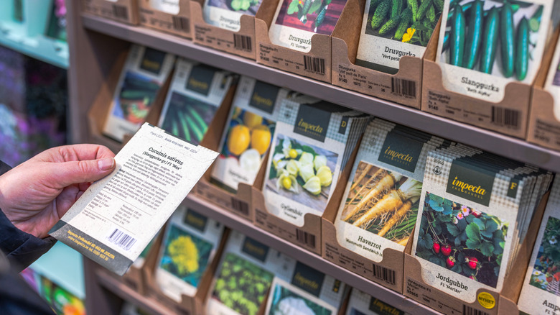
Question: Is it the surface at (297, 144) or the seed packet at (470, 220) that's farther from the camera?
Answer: surface at (297, 144)

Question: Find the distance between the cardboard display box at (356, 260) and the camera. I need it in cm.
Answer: 75.7

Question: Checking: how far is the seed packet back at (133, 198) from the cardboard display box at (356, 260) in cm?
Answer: 23.6

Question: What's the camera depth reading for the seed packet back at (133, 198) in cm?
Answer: 71.2

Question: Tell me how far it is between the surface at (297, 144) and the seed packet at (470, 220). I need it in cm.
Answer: 21.5

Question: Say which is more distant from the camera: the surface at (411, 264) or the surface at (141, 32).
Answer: surface at (141, 32)

